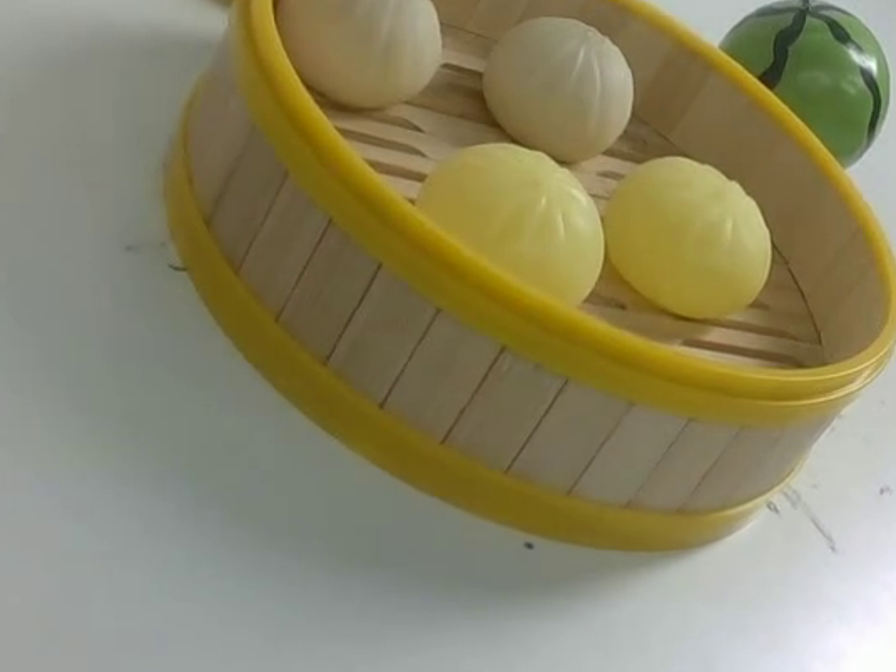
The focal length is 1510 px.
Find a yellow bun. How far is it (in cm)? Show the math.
Pixel: (686, 223)
Edge pixels: (626, 177), (752, 302)
Apparent span = √((752 - 626)² + (302 - 177)²) = 177 px
Actual span ≈ 5.4 cm
Depth = focal length · actual span / apparent span = 1510 · 5.4 / 177 = 46.1 cm
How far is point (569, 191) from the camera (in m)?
0.409
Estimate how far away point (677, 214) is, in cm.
44.5
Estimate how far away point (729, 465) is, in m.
0.403
